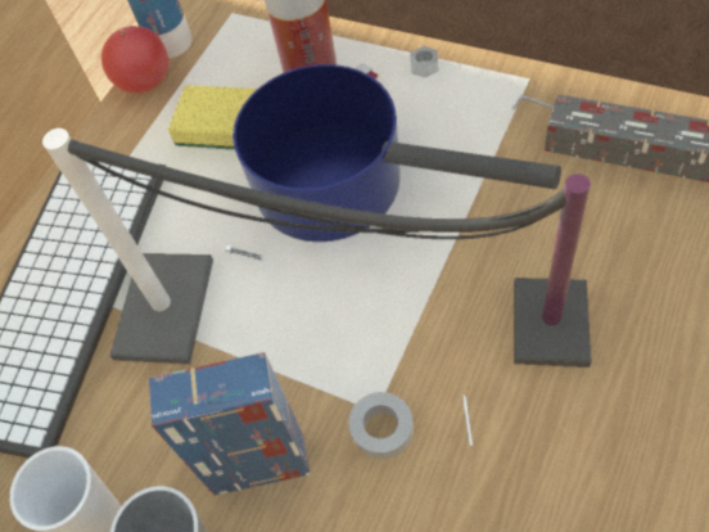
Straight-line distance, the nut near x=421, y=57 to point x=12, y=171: 30.6 inches.
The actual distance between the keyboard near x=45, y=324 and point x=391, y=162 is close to 15.5 inches.
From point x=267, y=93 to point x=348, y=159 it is 4.6 inches.
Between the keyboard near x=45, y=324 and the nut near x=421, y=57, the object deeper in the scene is the nut.
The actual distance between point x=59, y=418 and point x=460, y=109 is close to 21.6 inches.
